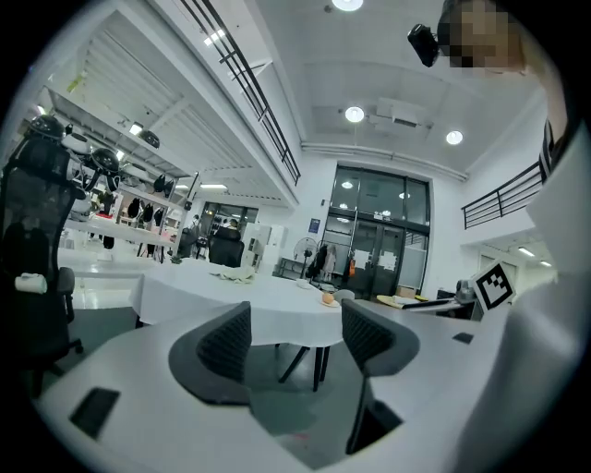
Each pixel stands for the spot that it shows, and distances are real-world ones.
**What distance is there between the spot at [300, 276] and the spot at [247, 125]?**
About 3.430 m, straight-line.

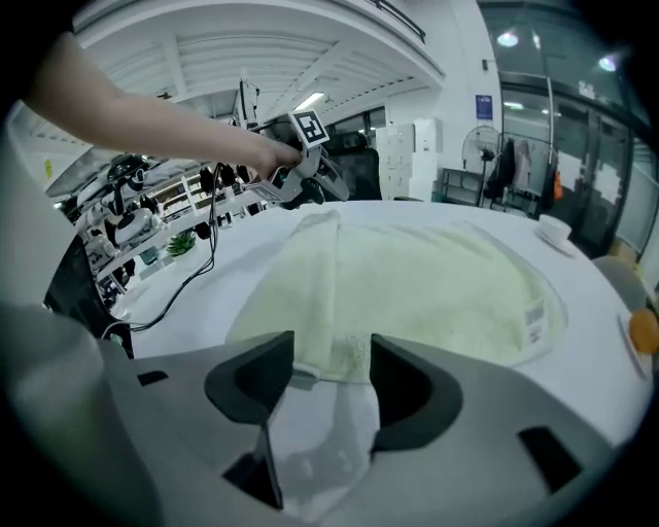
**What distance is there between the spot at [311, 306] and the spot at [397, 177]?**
About 3.402 m, straight-line.

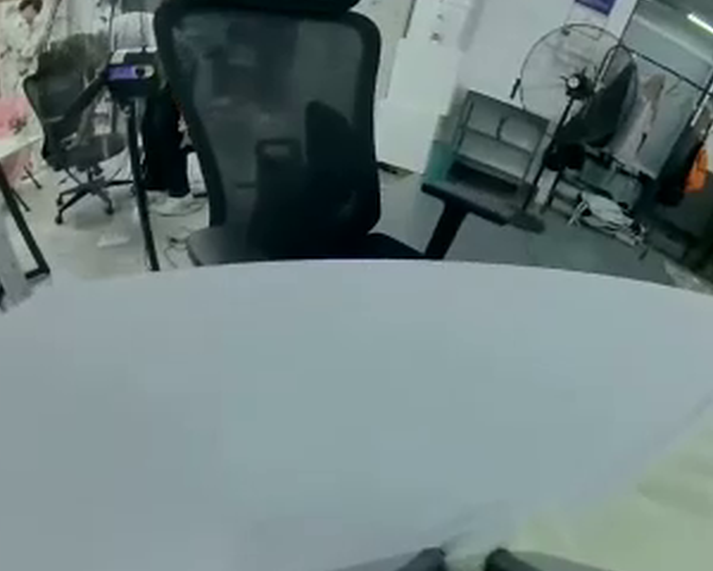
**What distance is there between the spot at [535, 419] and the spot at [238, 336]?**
About 0.192 m, straight-line.

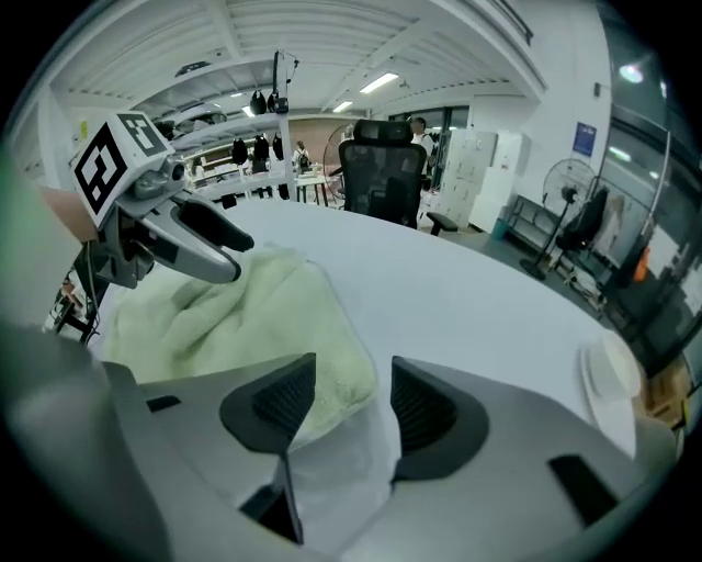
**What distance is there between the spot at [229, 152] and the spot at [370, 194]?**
About 5.530 m, straight-line.

